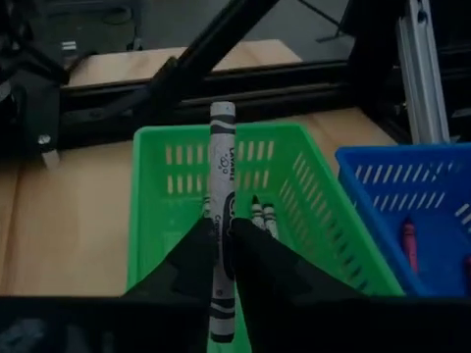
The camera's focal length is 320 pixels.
<question>Relative to the gripper's fingertips, which is farther away, the green tray at column 177, row 168 or the silver-grey crayon at column 221, row 168? Return JSON.</question>
<answer>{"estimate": "green tray"}</answer>
<question>So, are my fingers currently left of the small blue tray at column 433, row 196? Return JSON.</question>
<answer>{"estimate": true}</answer>
<question>Determine whether a 2.5 inches forward translation of the gripper leaves the fingertips short of the point level with the small blue tray at column 433, row 196. Return JSON.</question>
<answer>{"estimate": true}</answer>
